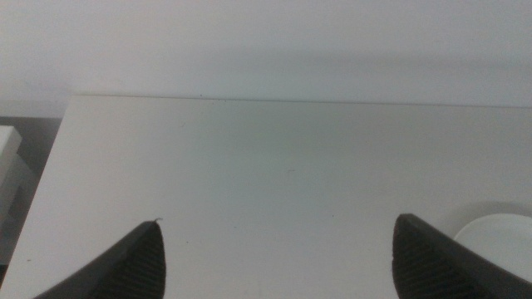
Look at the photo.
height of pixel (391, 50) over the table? ~109mm
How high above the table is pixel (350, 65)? ~82mm
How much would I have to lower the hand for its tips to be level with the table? ~291mm
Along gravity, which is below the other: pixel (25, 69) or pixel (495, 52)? pixel (25, 69)
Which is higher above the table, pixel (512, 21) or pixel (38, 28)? pixel (512, 21)
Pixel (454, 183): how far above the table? ~0mm
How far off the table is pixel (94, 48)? ~91mm
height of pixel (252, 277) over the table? ~0mm
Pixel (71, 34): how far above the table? ~112mm
